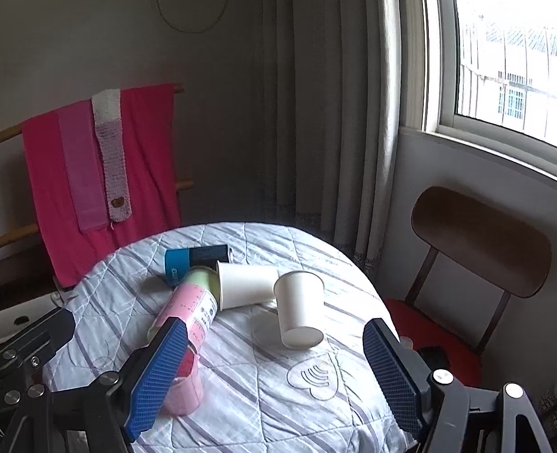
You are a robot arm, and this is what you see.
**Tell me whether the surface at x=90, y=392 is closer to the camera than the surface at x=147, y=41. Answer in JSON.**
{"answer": true}

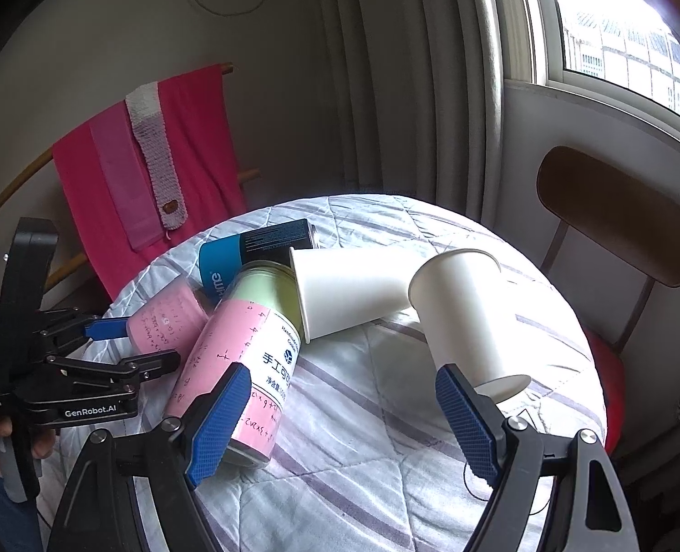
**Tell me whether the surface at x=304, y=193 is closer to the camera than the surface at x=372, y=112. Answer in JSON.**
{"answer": false}

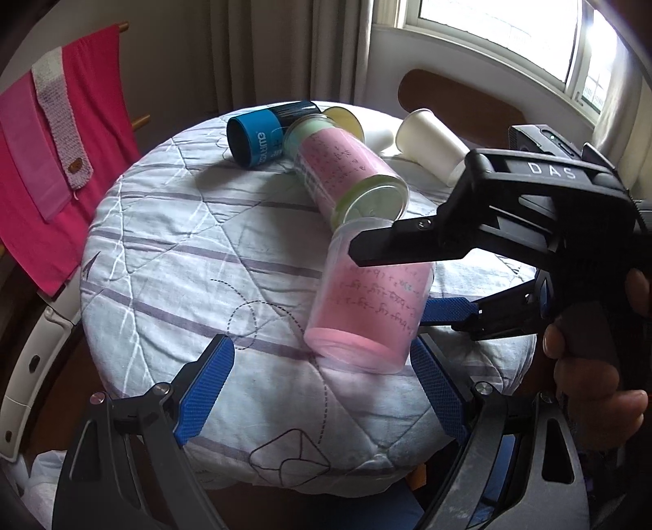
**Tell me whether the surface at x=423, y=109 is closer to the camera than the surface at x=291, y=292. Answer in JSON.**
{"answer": false}

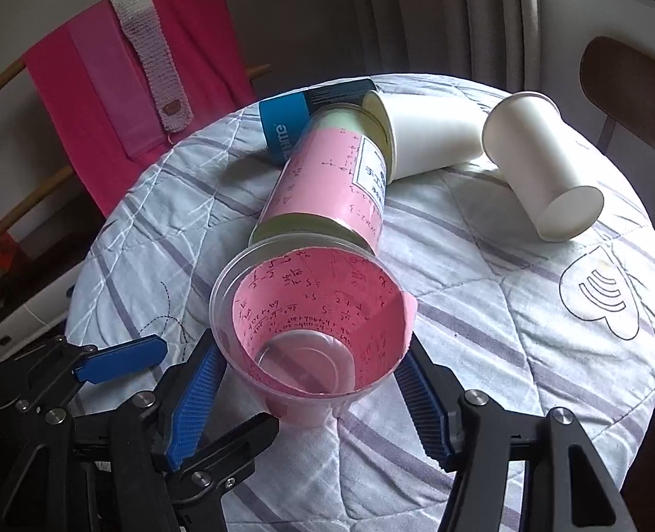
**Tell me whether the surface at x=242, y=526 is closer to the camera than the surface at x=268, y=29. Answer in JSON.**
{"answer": true}

